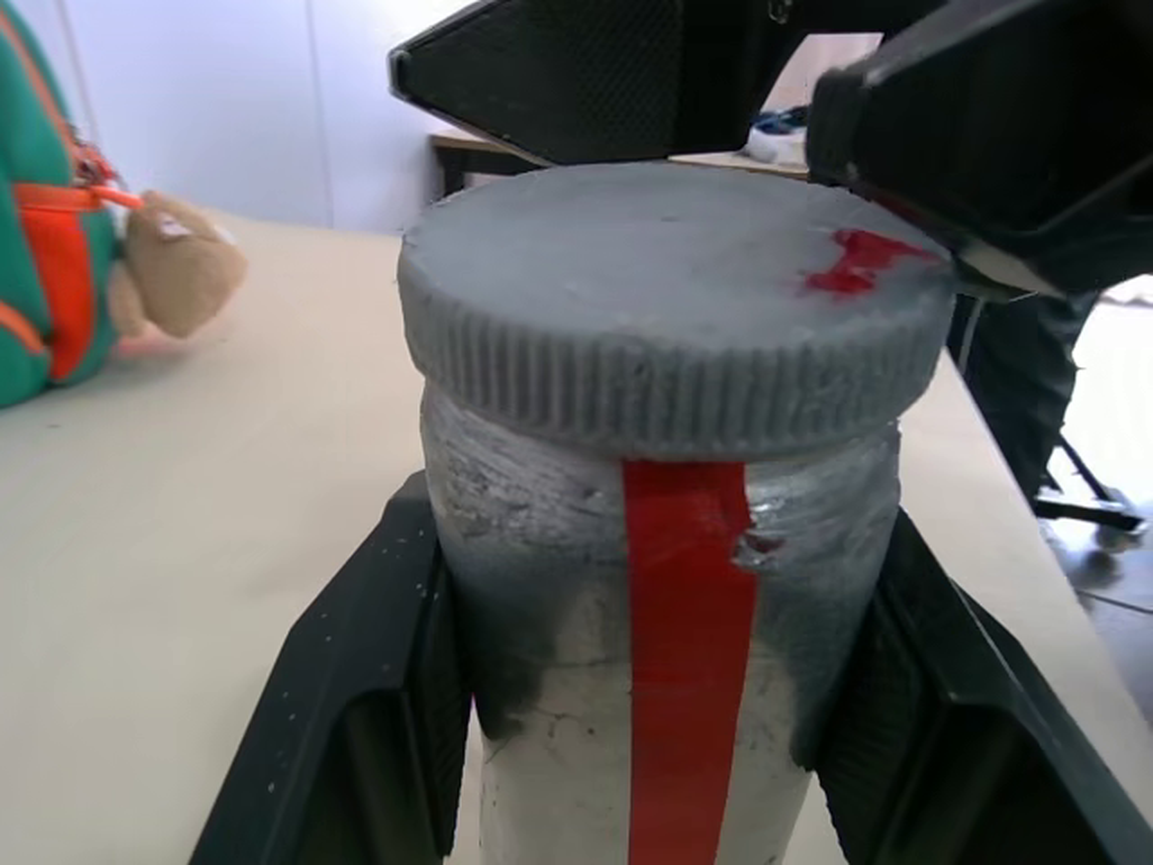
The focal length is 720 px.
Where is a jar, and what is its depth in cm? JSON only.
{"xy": [671, 635], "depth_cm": 5.9}
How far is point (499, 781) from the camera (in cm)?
8.1
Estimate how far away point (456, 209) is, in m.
0.07
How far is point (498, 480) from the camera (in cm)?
5.9
